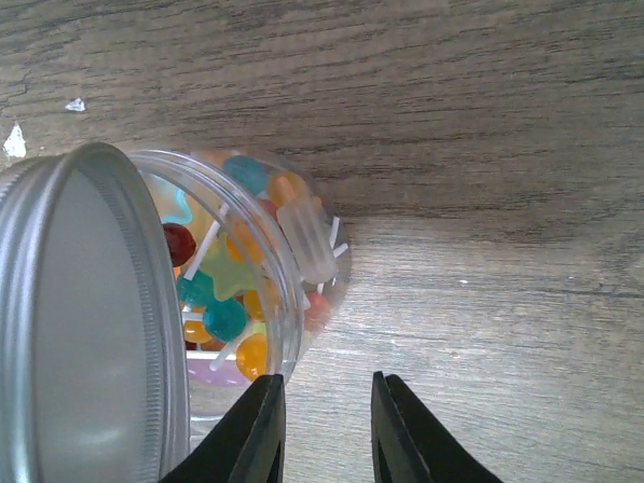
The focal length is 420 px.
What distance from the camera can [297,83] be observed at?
0.147 meters

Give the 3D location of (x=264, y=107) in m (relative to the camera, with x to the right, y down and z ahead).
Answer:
(-0.021, -0.048, 0.152)

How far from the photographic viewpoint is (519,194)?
0.434ft

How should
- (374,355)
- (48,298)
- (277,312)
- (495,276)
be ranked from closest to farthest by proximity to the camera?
(48,298) → (277,312) → (495,276) → (374,355)

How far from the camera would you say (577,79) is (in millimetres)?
121

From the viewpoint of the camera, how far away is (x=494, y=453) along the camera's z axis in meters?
0.153

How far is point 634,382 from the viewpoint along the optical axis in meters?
0.133

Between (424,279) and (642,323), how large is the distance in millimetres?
67

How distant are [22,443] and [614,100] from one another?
15.8 centimetres

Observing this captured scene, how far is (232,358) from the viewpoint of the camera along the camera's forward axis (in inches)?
5.20

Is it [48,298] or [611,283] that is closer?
[48,298]

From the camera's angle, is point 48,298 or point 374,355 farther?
point 374,355

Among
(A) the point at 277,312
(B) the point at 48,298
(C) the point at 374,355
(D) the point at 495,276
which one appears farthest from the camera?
(C) the point at 374,355

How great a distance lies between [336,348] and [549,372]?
7.5cm

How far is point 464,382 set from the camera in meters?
0.151

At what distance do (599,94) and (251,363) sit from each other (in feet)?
0.424

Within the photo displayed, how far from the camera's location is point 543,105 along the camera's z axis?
125mm

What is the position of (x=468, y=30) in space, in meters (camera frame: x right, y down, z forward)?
(0.044, -0.064, 0.127)

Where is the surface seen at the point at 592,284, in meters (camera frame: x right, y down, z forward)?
(0.085, 0.013, 0.131)

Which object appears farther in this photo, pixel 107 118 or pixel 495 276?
pixel 107 118

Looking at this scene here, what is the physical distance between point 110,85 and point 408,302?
147 millimetres

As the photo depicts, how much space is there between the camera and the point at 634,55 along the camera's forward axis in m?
0.116
